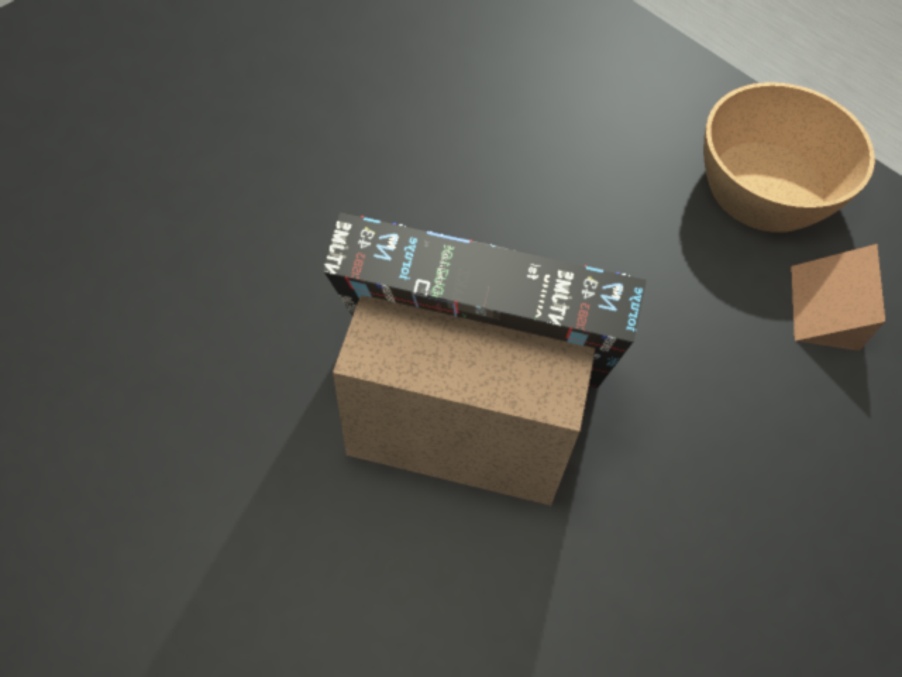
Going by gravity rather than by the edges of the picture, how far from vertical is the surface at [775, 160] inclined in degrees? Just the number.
90
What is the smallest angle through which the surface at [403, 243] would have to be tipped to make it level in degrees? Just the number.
19
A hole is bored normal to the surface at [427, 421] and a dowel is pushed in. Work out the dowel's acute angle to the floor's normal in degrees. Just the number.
90
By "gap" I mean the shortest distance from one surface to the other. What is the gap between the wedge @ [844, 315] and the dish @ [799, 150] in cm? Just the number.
3
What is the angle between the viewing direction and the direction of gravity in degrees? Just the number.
31
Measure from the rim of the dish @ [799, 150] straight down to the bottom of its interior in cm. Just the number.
5
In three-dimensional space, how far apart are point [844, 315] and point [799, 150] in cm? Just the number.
17
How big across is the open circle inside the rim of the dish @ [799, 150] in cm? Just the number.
12
